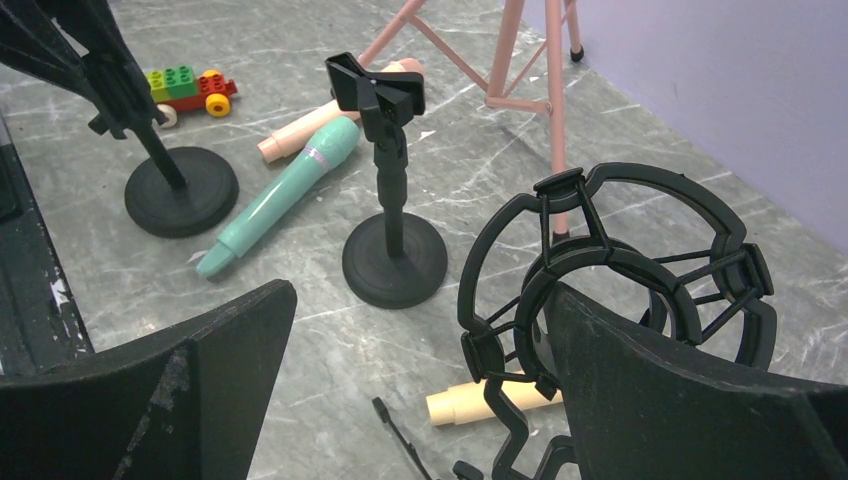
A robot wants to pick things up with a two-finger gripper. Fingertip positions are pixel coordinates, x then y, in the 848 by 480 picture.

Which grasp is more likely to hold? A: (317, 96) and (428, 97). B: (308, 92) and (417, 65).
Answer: A

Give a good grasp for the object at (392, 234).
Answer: [[346, 129], [440, 127]]

